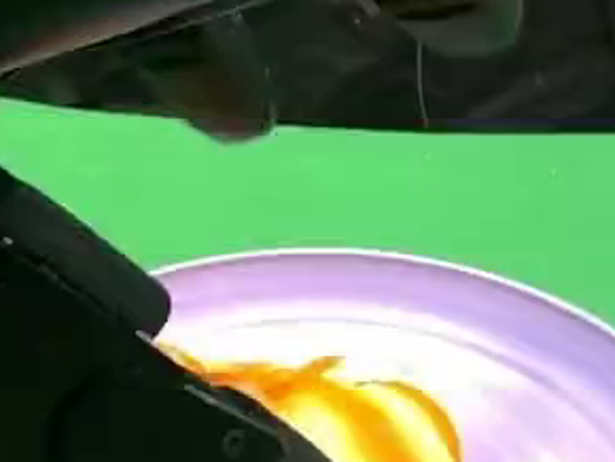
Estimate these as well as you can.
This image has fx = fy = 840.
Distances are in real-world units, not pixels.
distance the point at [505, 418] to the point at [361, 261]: 2.9 inches
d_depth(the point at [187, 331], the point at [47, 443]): 6.8 inches
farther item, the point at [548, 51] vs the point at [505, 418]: The point at [548, 51]
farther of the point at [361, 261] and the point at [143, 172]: The point at [143, 172]
